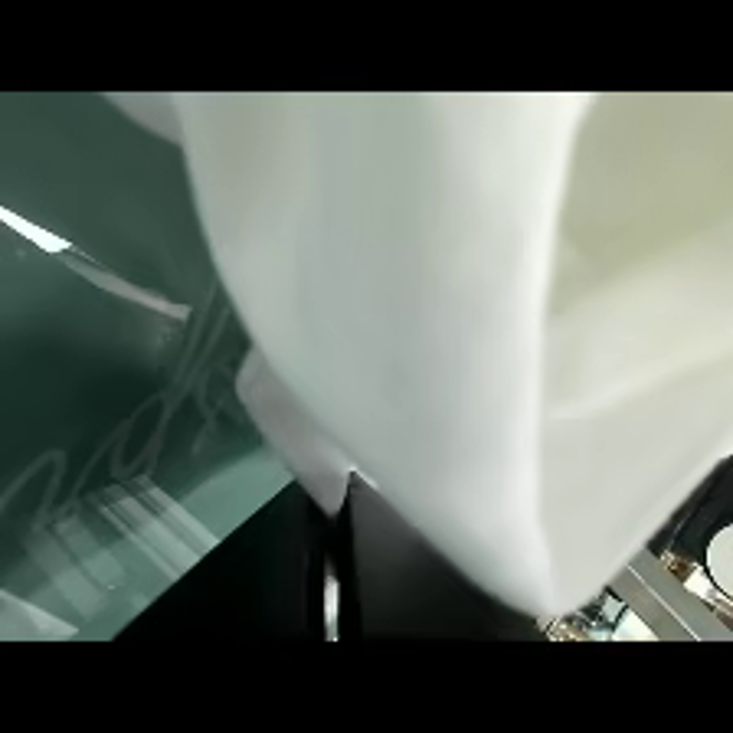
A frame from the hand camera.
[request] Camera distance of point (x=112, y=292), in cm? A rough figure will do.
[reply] Its depth is about 11 centimeters.
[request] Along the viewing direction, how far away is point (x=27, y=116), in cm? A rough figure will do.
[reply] Roughly 9 centimeters from the viewpoint.
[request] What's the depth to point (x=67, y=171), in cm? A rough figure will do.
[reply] The camera is 9 centimeters from point (x=67, y=171).
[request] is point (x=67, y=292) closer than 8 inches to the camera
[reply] Yep
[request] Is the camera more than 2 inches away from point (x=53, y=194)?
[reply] Yep
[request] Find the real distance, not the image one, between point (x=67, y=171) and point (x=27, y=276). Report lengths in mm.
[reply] Roughly 14 millimeters.
